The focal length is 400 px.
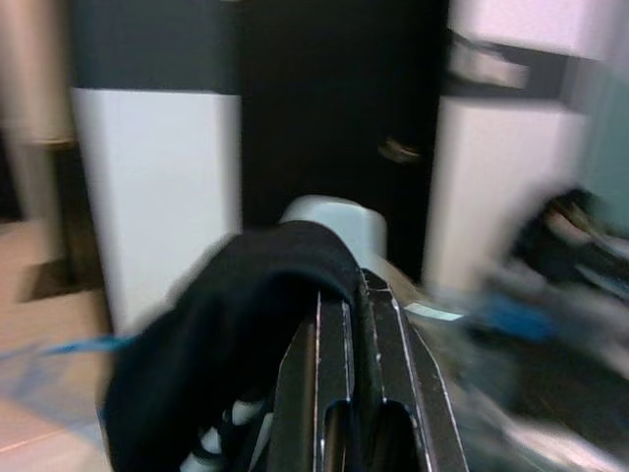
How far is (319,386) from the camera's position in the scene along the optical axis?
6.7 centimetres

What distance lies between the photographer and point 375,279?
0.097 m

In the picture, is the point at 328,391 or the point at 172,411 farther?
the point at 172,411

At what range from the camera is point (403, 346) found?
0.249 feet

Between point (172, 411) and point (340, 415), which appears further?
point (172, 411)

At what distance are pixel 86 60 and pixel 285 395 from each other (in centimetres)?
102.6

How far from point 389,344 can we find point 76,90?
1.052 m

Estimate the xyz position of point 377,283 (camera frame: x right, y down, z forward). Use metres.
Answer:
(0.014, 0.012, 0.094)

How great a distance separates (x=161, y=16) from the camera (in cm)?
89.2

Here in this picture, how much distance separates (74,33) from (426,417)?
1067 millimetres

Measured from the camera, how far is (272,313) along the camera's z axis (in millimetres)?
98

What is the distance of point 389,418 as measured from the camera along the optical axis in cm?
6.7

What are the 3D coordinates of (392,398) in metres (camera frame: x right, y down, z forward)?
(0.013, 0.028, 0.067)

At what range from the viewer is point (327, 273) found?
0.303ft

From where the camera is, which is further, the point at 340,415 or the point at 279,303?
the point at 279,303

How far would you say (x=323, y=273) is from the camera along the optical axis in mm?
92

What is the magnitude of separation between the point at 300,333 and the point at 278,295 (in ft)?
0.061

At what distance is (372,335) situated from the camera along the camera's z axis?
0.255 ft

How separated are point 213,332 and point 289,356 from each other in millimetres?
41

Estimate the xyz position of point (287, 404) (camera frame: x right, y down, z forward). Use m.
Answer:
(-0.005, 0.029, 0.067)
